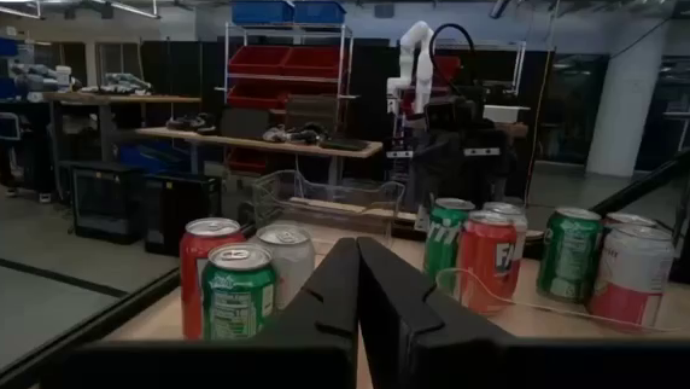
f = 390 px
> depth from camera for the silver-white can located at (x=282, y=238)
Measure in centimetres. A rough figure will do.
38 cm
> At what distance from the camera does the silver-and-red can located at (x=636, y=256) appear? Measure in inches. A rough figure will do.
18 in
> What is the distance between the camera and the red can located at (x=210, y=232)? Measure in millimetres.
381 mm
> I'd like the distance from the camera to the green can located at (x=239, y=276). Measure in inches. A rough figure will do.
12 in
